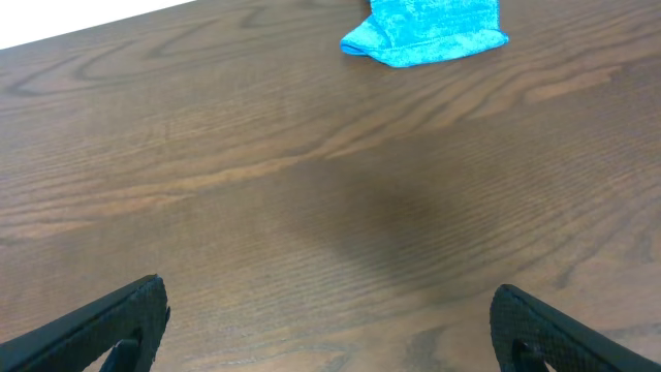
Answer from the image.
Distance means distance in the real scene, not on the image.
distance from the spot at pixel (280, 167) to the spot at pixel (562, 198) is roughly 26.9 cm
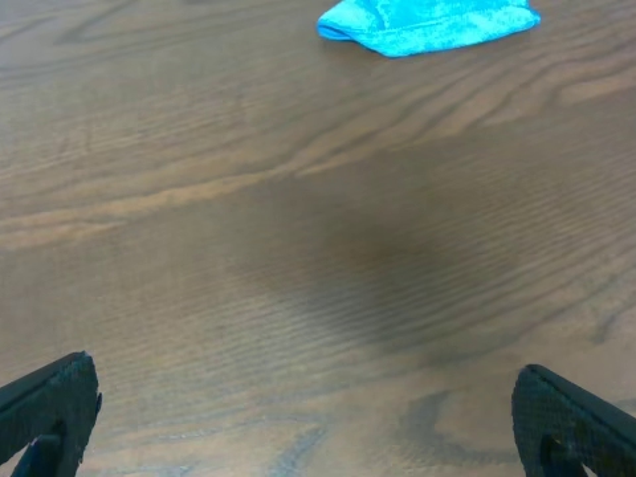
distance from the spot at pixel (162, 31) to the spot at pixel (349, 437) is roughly 41.4 cm
